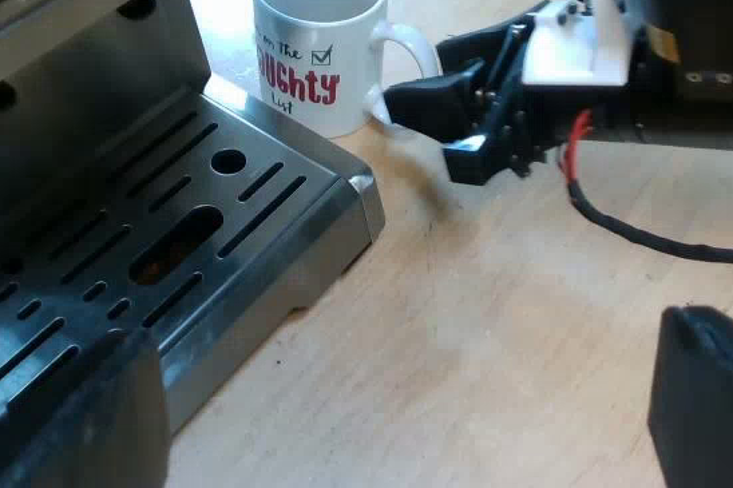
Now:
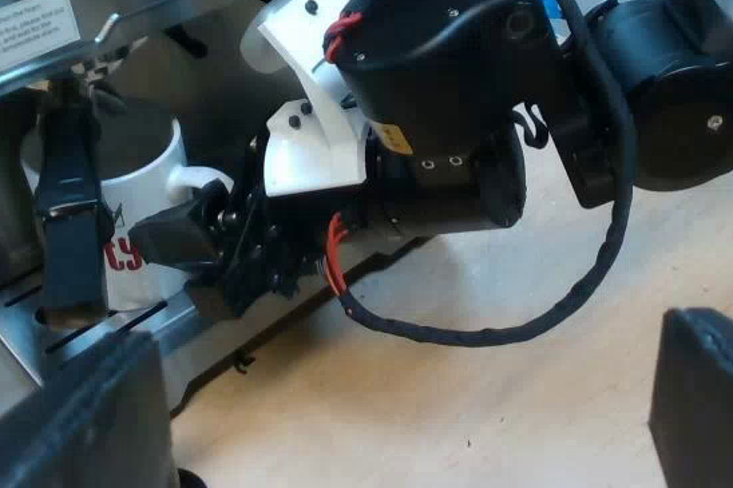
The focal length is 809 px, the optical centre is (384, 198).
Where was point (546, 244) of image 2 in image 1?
[496, 257]
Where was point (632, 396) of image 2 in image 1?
[625, 468]
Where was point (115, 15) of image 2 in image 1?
out of view
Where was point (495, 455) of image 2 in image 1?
out of view
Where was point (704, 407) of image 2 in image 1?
on the gripper
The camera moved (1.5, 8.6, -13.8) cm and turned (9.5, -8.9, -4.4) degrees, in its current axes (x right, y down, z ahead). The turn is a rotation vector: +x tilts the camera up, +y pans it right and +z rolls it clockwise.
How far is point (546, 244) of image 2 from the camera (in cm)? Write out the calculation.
Same point in image 1: (496, 257)
Lens distortion: small
Corrected for the turn = (496, 257) rotated by (-9.5, 8.9, 4.4) degrees = (623, 414)
Disparity in y = 414 - 244 = 170 px
Pixels from centre = 414 - 198 = 216 px
Depth = (focal length * move down - pixels from centre * move ahead) / disparity = (809 * 8.6 - 216 * (-13.8)) / 170 = (6957.4 - (-2980.8)) / 170 = 9938.2 / 170 = 58.5 cm
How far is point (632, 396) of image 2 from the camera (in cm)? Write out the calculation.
Same point in image 1: (625, 468)
Lens distortion: small
Corrected for the turn = (625, 468) rotated by (-9.5, 8.9, 4.4) degrees = (765, 677)
Disparity in y = 677 - 396 = 281 px
Pixels from centre = 677 - 198 = 479 px
Depth = (focal length * move down - pixels from centre * move ahead) / disparity = (809 * 8.6 - 479 * (-13.8)) / 281 = (6957.4 - (-6610.2)) / 281 = 13567.6 / 281 = 48.3 cm
